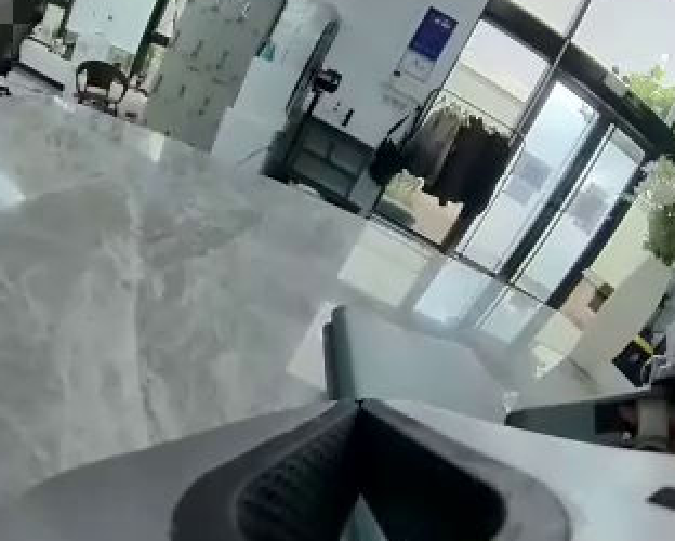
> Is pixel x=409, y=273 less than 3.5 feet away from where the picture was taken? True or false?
true
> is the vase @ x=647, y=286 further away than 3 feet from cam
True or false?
false
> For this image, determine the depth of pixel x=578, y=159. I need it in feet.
9.7
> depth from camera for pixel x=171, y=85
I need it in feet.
8.6
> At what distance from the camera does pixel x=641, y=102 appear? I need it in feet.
8.3
